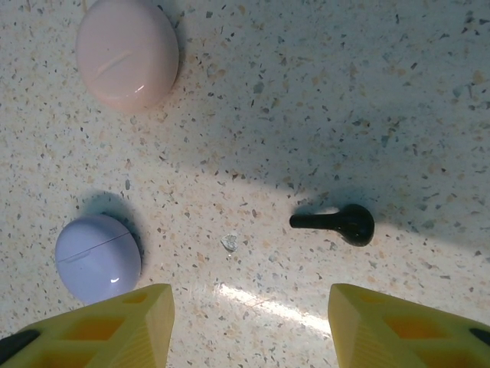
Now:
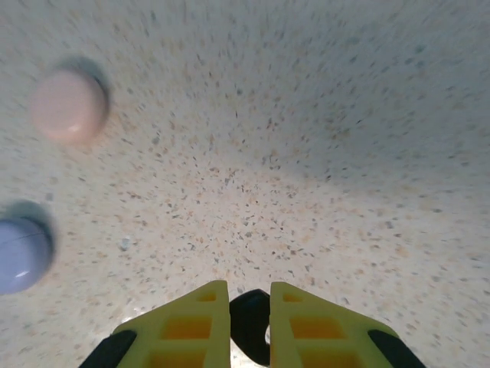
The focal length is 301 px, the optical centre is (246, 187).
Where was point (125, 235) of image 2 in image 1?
[231, 231]
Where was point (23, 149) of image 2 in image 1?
[86, 126]
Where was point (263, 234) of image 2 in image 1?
[457, 224]
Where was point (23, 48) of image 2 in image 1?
out of view
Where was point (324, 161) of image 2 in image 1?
out of view
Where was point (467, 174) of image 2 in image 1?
out of view
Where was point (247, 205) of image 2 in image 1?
[425, 176]
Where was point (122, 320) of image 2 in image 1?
[240, 338]
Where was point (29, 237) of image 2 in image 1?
[113, 240]
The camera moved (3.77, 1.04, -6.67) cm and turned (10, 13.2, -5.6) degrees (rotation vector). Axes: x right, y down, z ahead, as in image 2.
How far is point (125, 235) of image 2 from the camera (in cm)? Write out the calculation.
Same point in image 1: (231, 231)
Lens distortion: small
Without the rotation = (231, 231) rotated by (-10, -13.2, 5.6) degrees = (150, 284)
Shift in y = 284 - 235 = 49 px
Pixels from centre = 284 - 187 = 97 px
Depth = (focal length · move down - pixels from centre · move ahead) / shift = (301 · 1.04 - 97 · (-6.67)) / 49 = (313.04 - (-646.99)) / 49 = 960.03 / 49 = 19.6 cm
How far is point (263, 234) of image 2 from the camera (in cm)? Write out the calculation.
Same point in image 1: (457, 224)
Lens distortion: small
Without the rotation = (457, 224) rotated by (-10, -13.2, 5.6) degrees = (366, 287)
Shift in x = 366 - 263 = 103 px
Pixels from centre = 366 - 246 = 120 px
Depth = (focal length · move right - pixels from centre · move ahead) / shift = (301 · 3.77 - 120 · (-6.67)) / 103 = (1134.77 - (-800.4)) / 103 = 1935.17 / 103 = 18.8 cm
